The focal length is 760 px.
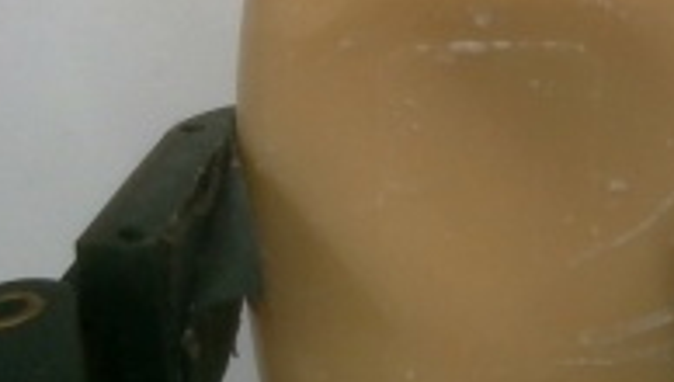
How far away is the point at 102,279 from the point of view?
2.78 inches

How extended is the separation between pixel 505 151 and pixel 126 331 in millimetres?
40

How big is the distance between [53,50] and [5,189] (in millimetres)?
37

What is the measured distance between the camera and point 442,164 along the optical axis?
7.8cm

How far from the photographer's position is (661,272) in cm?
8.1

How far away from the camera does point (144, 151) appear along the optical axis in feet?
0.62

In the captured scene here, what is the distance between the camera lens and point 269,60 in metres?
0.08

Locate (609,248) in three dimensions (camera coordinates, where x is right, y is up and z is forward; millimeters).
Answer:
(29, -6, 79)

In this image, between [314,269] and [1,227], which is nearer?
[314,269]

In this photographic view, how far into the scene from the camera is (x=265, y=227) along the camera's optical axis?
8.8 centimetres

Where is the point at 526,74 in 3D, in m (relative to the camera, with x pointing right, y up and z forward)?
(0.019, 0.012, 0.075)

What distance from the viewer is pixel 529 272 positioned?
8.0cm

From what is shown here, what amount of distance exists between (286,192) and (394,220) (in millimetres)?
13

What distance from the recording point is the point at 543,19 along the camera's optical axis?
7.4cm

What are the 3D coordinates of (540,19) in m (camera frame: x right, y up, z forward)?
(0.021, 0.017, 0.074)

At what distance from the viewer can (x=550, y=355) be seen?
0.266 ft

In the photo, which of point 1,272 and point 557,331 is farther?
point 1,272
